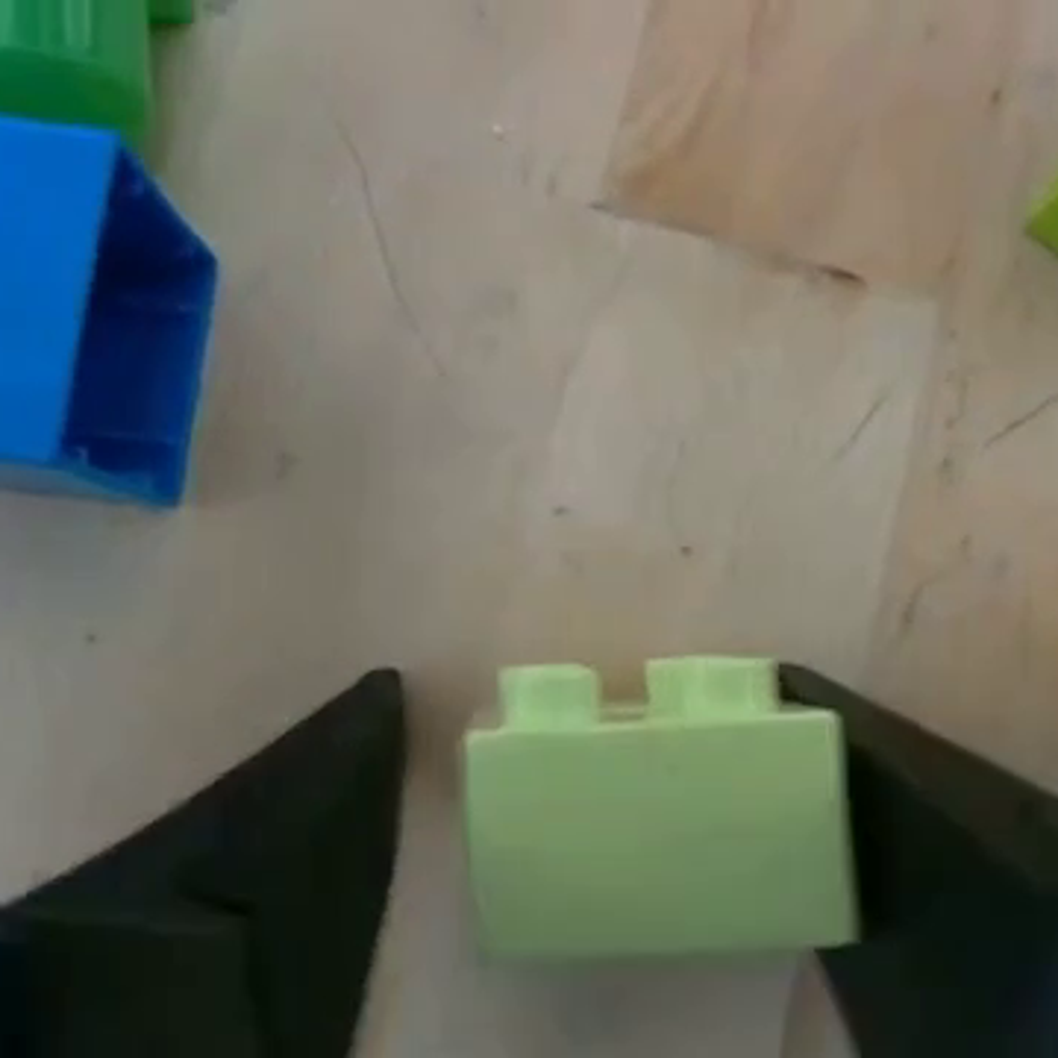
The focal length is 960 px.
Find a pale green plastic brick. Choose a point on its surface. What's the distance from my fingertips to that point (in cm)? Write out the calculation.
Where the fingertips would meet: at (593, 705), depth ≈ 11.0 cm
Pale green plastic brick: at (656, 818), depth ≈ 7.7 cm
Ahead = object depth - fingertip depth = 7.7 - 11.0 = -3.3 cm
Right of the fingertips ≈ 0.2 cm
Down from the fingertips ≈ 0.4 cm
Distance = √(ahead² + right² + down²) = √((-3.3)² + 0.2² + 0.4²) = 3.3 cm
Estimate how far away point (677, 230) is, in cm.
11.5
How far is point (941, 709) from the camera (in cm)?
11.0
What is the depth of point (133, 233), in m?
0.097
